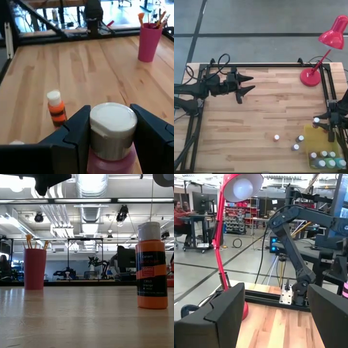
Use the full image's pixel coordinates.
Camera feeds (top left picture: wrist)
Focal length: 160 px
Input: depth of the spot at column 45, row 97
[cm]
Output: ~46.4 centimeters.
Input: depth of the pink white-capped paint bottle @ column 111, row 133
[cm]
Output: ~7.8 centimeters.
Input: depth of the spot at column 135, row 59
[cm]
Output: ~60.8 centimeters.
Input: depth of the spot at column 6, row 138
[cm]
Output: ~36.5 centimeters.
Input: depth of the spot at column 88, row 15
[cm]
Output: ~69.7 centimeters.
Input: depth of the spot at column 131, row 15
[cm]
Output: ~397.2 centimeters.
